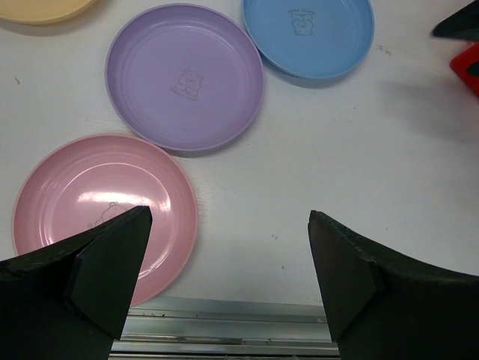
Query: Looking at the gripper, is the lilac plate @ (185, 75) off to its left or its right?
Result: left
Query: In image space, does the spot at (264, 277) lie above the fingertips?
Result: no
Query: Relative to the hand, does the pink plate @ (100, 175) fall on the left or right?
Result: left
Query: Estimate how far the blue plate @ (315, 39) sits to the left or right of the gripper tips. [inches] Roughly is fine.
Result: 5in to the right
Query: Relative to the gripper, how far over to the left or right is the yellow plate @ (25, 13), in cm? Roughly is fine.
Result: 26cm to the left
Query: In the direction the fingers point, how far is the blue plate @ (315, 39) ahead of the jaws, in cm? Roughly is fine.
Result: 36cm
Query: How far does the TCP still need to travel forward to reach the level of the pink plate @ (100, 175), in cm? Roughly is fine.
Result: 15cm
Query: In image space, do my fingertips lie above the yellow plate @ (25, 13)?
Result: no
